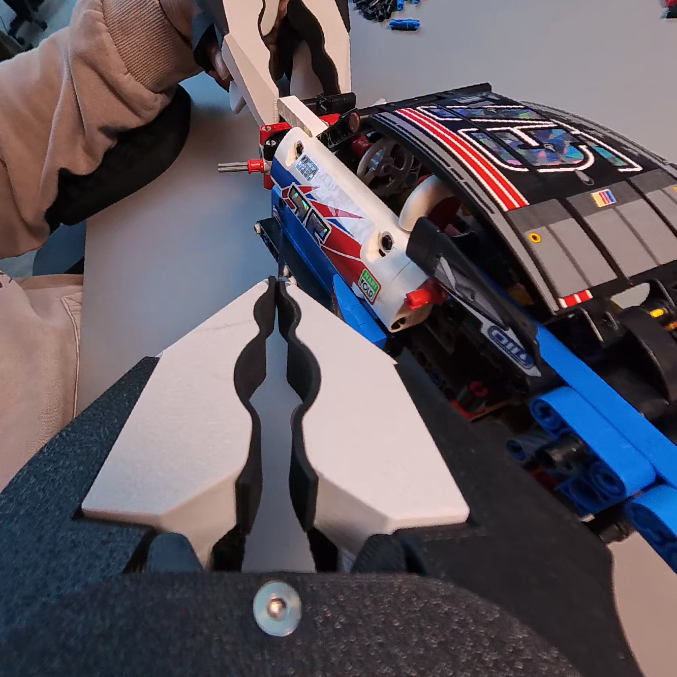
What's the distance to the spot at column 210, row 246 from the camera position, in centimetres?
29 centimetres
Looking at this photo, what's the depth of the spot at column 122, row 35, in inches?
11 inches
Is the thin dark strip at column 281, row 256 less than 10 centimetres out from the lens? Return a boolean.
false
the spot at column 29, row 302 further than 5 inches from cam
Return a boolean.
true
